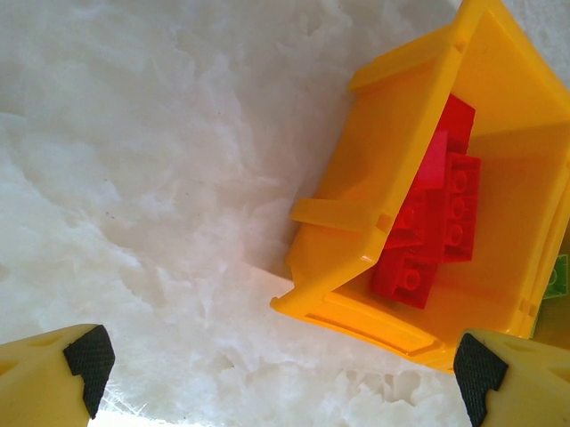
Give me the difference in range between pixel (x=356, y=24) and pixel (x=486, y=350), the first being farther.
Options: 3.1 in | 5.7 in
5.7 in
What's the distance from my viewpoint to pixel (x=140, y=225)?
Options: 3.8 in | 6.9 in
6.9 in
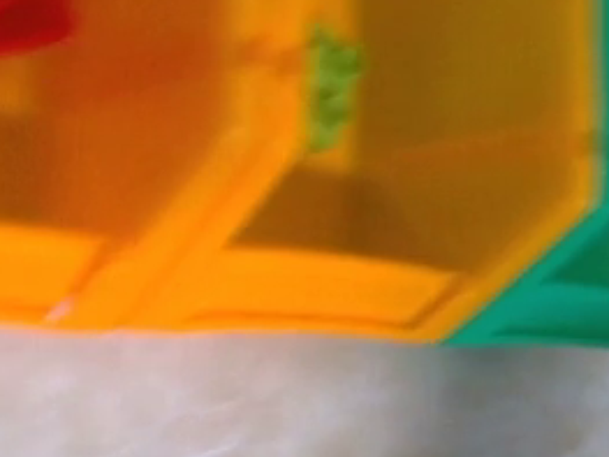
Give me the difference in range between pixel (x=415, y=140) and pixel (x=262, y=68), the first being farther.
Options: 8.3 in | 4.6 in | 2.5 in | 1.4 in
4.6 in
What's the distance from my viewpoint to pixel (x=292, y=189)?
Options: 2.8 in | 4.4 in | 7.1 in | 11.5 in
11.5 in
